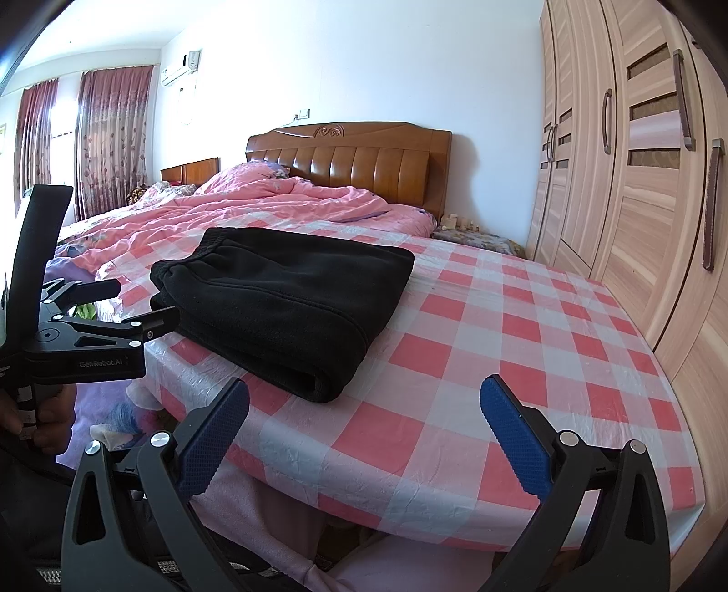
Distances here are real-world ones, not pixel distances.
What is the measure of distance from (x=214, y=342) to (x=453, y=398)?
24.6 cm

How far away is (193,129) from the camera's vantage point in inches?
97.19

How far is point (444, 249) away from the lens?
0.61m

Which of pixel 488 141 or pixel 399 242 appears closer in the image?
pixel 399 242

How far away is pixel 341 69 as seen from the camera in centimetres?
165.2

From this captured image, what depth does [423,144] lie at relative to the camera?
63.69 inches

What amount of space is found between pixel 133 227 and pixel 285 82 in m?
1.98

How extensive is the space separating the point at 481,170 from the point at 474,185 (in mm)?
117

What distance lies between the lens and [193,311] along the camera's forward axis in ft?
0.79

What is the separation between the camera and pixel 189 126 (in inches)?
97.19

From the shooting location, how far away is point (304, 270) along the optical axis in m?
0.34

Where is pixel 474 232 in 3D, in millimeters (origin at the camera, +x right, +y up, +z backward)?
(713, 457, -1733)

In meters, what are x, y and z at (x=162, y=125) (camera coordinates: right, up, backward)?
(-3.029, 2.596, -2.675)

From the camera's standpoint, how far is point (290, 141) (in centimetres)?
199.3

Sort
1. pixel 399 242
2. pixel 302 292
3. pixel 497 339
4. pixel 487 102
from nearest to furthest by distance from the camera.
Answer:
pixel 302 292, pixel 497 339, pixel 399 242, pixel 487 102

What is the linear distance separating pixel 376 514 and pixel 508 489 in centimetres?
9.9

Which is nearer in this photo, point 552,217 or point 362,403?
point 362,403
